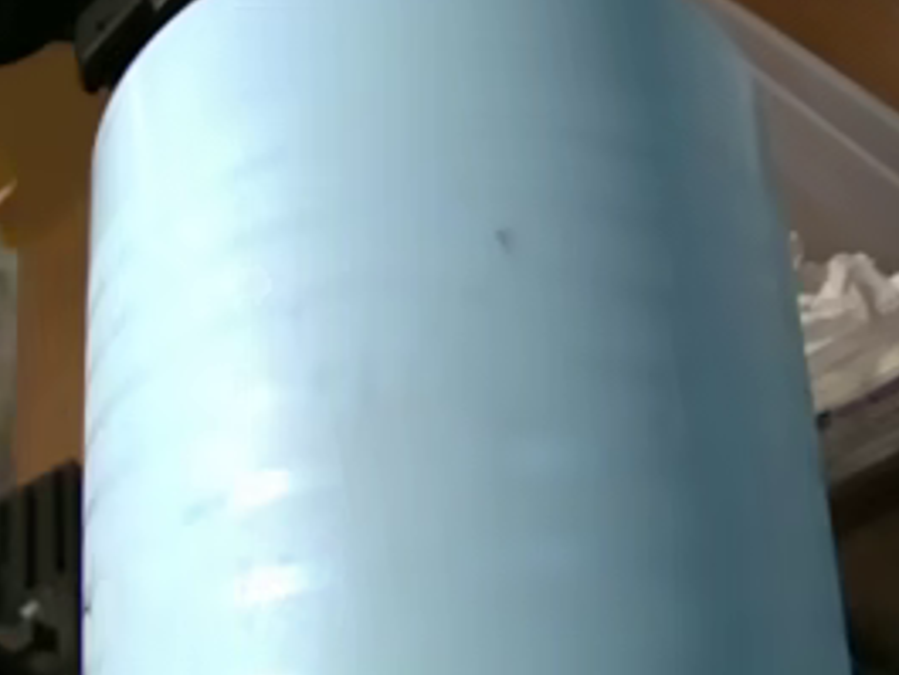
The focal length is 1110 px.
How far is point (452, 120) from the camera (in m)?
0.085
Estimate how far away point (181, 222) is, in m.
0.088
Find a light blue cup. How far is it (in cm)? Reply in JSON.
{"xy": [469, 666], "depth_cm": 6.9}
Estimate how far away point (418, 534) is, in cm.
7.2
